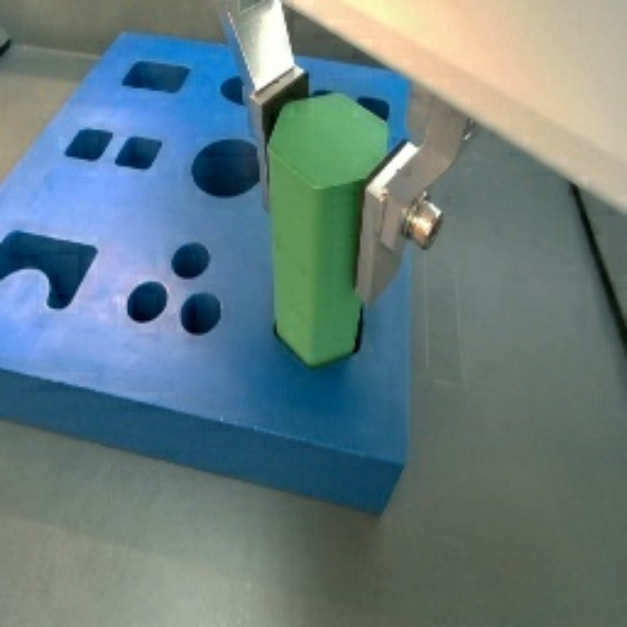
- the spot at [312, 317] depth from viewpoint: 14.0 centimeters
- distance camera to the spot at [581, 547]: 17.8 centimeters
- the spot at [175, 437] camera range: 16.7 centimeters
- line length the spot at [324, 121] to the spot at [581, 547]: 18.7 centimeters
- the spot at [314, 522] camera distance: 17.9 centimeters
- the spot at [432, 554] distance to camera: 17.4 centimeters
- the spot at [353, 363] depth beyond the spot at [324, 121]: 4.1 centimeters
